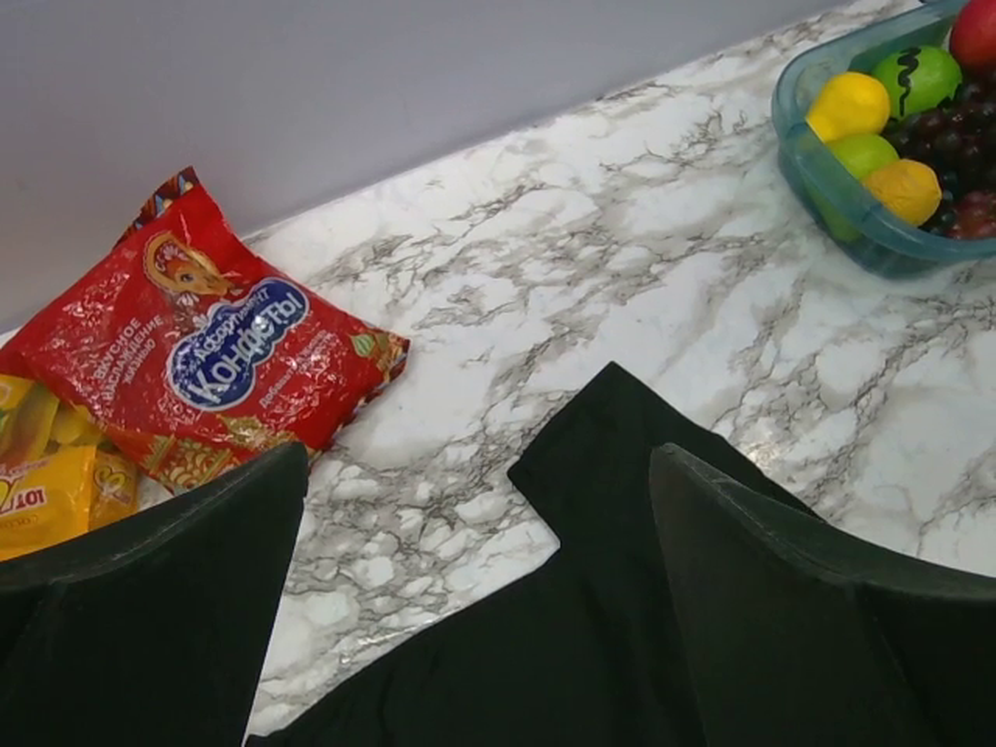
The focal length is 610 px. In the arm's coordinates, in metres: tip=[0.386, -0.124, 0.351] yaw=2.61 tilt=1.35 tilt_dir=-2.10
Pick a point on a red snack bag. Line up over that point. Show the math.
Red snack bag: at (203, 358)
Spot straight below the gripper: (500, 612)
Gap right in the image ≈ -0.217 m
Gap up in the image ≈ 0.165 m
Image right, in the arm's axes = (cos(yaw), sin(yaw)) = (cos(2.61), sin(2.61)) = (-0.862, 0.507)
Image up, in the arm's axes = (-sin(yaw), cos(yaw)) = (-0.507, -0.862)
Move = gap right × image right + gap up × image up = -0.217 × (-0.862, 0.507) + 0.165 × (-0.507, -0.862) = (0.103, -0.252) m
New position = tip + move = (0.386, -0.124) + (0.103, -0.252) = (0.489, -0.376) m
Length of the move = √(0.103² + (-0.252)²) = 0.272 m
Lined up to begin with (within 0.02 m)? 0.272 ≥ 0.02, so no
